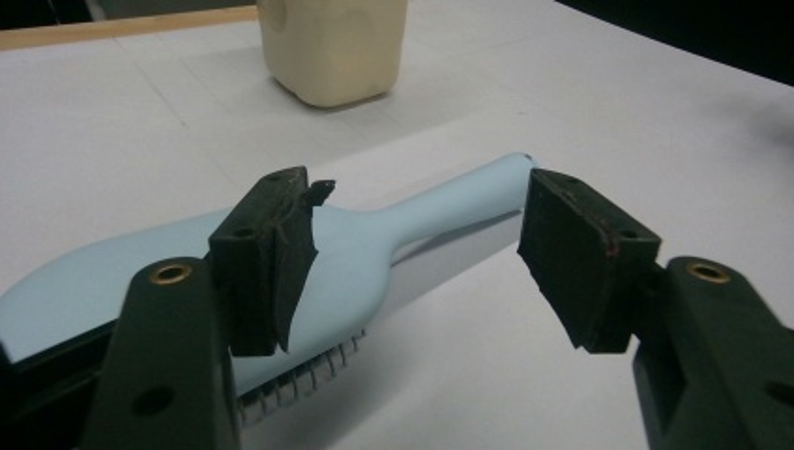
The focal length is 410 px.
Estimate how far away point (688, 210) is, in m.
0.250
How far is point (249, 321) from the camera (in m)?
0.080
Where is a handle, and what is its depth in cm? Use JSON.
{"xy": [484, 194], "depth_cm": 19.6}
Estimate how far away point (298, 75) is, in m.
0.267
